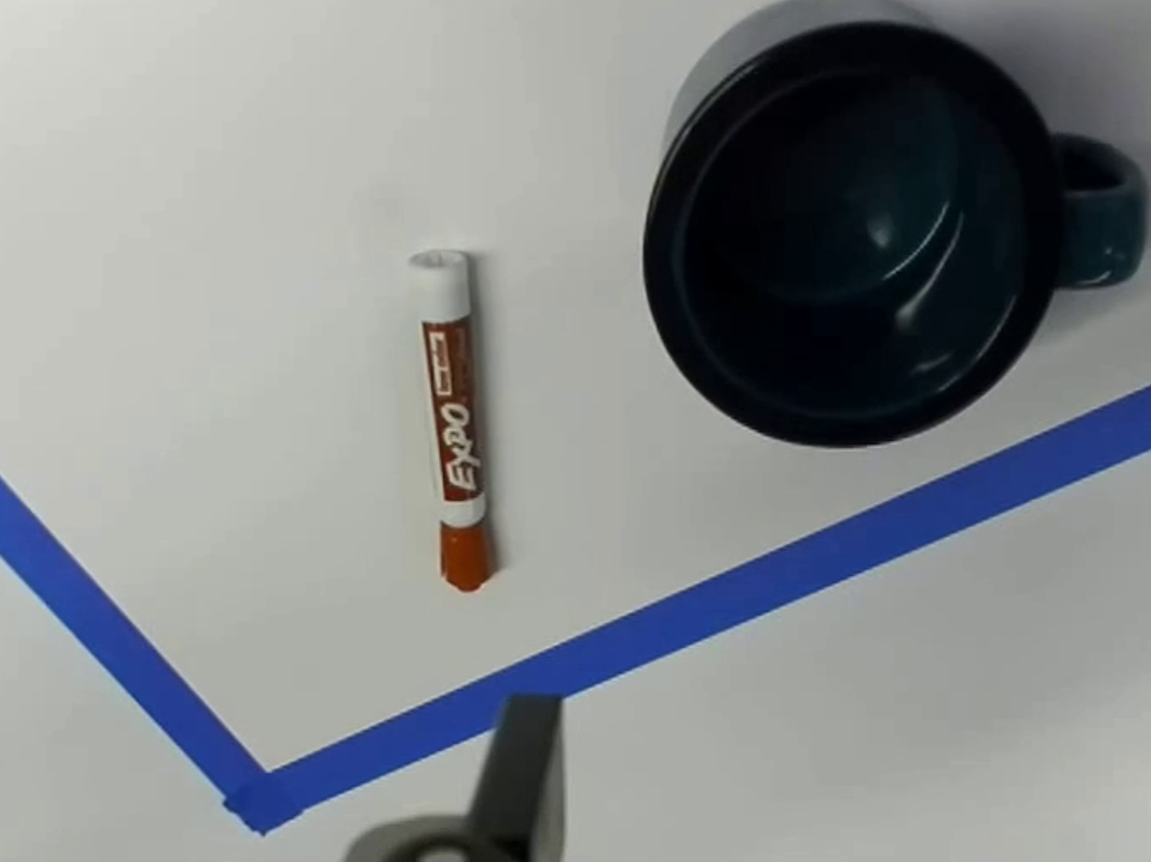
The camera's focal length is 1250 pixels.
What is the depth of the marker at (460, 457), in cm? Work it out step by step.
Real size: about 11.9 cm
Endpoints: (440, 250), (473, 591)
Size in pixels = sqrt((473 - 440)^2 + (591 - 250)^2) = 343 px
Depth = focal length * real size / size in pixels = 1250 * 11.9 / 343 = 43.4 cm
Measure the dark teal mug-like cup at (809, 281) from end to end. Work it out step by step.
Real size: about 10.1 cm
Endpoints: (703, 394), (1005, 75)
Size in pixels = sqrt((1005 - 703)^2 + (394 - 75)^2) = 439 px
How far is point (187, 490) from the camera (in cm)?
44.5
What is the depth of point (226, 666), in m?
0.487
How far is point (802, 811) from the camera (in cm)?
52.8
